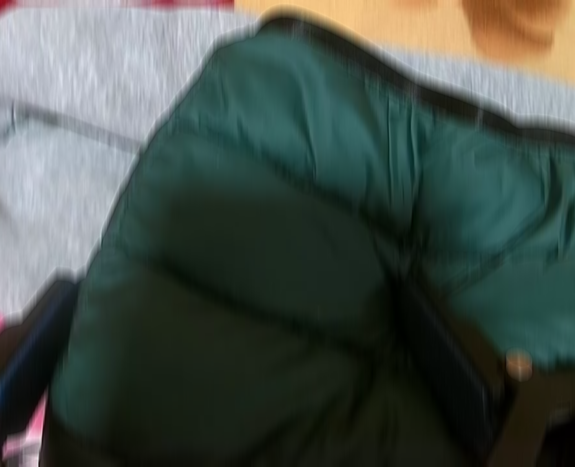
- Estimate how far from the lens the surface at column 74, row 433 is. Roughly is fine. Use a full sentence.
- The surface at column 74, row 433 sits 3in from the camera.
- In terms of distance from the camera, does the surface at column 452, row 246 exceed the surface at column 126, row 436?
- yes
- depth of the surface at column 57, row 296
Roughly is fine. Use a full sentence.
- In camera coordinates, the surface at column 57, row 296 has a depth of 4in.
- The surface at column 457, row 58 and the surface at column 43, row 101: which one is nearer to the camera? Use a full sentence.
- The nearer to the camera, of the surface at column 457, row 58 and the surface at column 43, row 101, is the surface at column 43, row 101.
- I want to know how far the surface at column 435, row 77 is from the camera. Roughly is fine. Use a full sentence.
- The distance from the camera to the surface at column 435, row 77 is 7in.
